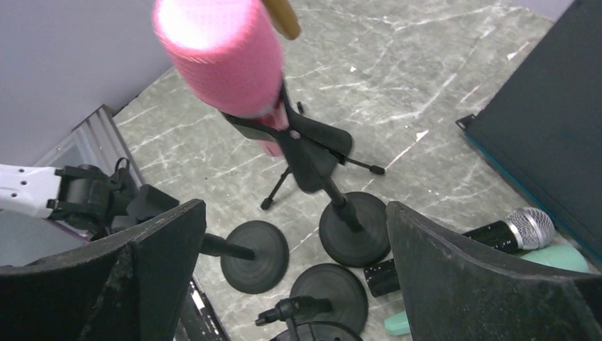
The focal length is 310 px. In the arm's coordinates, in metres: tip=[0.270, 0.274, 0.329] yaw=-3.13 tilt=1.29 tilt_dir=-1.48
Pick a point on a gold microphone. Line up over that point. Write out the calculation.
Gold microphone: pixel (285, 23)
Where the gripper would land: (363, 268)
Offset right in the picture ~ -0.055 m
Offset up in the picture ~ 0.265 m
Picture right, in the arm's axes = (cos(yaw), sin(yaw)) = (cos(-3.13), sin(-3.13)) = (-1.000, -0.012)
Picture up, in the arm's axes = (-sin(yaw), cos(yaw)) = (0.012, -1.000)
Move = offset right * picture right + offset up * picture up = -0.055 * (-1.000, -0.012) + 0.265 * (0.012, -1.000) = (0.058, -0.264) m
Target = tip + move = (0.270, 0.274) + (0.058, -0.264) = (0.328, 0.010) m
Length of the move = sqrt(0.058**2 + (-0.264)**2) = 0.270 m
Lined up already (within 0.02 m)? 0.270 >= 0.02, so no
